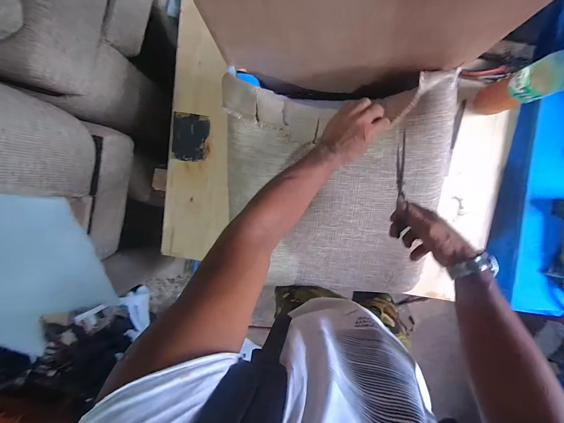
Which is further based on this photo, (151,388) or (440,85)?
(440,85)

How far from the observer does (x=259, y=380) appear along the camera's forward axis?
0.691 ft

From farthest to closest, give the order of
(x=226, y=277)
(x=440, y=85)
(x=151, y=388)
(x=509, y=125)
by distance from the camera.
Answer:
1. (x=509, y=125)
2. (x=440, y=85)
3. (x=226, y=277)
4. (x=151, y=388)

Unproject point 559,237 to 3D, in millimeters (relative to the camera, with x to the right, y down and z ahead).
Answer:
(732, 68, 683)

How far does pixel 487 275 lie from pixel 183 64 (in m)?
0.826

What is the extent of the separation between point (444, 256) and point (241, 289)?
1.018 ft

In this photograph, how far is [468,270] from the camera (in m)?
0.369

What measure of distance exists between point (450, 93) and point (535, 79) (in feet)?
0.656

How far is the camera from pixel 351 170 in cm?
55.6

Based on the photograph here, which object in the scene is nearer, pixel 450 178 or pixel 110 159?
pixel 110 159

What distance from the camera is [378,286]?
2.181 ft

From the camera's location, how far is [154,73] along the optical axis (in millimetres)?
790

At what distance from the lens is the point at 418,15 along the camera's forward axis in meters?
0.383

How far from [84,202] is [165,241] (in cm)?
23.9

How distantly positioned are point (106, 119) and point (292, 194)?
2.056ft

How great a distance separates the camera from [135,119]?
2.611 feet

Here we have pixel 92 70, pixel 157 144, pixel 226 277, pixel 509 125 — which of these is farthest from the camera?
pixel 157 144

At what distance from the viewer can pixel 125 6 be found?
0.635 meters

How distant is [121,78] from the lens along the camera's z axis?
2.287 feet

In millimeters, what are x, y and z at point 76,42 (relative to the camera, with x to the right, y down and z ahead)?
(-440, -362, 554)

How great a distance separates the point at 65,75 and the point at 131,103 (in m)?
0.212

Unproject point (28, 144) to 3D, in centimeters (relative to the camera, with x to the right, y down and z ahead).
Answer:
(-45.6, -12.0, 46.6)

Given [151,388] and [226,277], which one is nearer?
[151,388]
